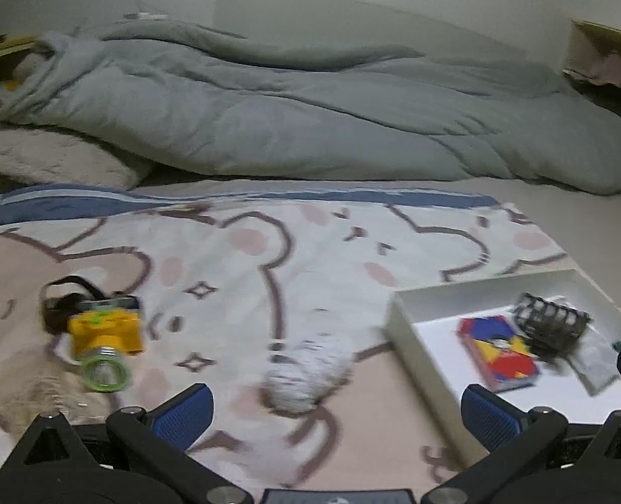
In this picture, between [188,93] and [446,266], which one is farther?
[188,93]

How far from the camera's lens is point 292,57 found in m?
0.88

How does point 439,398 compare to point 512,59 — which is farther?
point 512,59

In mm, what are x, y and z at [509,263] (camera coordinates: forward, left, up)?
(530, -309, -11)

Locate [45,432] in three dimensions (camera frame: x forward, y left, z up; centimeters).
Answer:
(7.1, 7.0, -4.3)

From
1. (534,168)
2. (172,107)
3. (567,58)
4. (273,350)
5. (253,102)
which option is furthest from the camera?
(567,58)

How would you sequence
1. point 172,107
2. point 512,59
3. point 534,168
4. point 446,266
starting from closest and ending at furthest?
point 446,266
point 172,107
point 534,168
point 512,59

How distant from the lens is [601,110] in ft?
3.23

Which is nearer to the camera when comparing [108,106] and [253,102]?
[108,106]

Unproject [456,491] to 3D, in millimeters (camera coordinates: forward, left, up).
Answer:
(55, -26, -43)

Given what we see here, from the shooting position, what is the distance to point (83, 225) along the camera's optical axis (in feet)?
1.55

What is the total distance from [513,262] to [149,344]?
1.712ft

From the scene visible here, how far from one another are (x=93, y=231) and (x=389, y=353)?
419mm

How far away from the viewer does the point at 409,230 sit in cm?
54.0

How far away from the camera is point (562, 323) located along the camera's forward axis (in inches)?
13.42

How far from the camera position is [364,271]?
463 millimetres

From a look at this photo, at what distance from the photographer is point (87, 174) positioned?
0.53 metres

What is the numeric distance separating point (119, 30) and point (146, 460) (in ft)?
3.11

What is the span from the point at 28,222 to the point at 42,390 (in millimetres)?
331

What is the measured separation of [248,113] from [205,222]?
298mm

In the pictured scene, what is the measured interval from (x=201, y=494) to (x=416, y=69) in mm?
1135

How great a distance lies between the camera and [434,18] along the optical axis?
3.582 ft

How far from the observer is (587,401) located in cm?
30.1
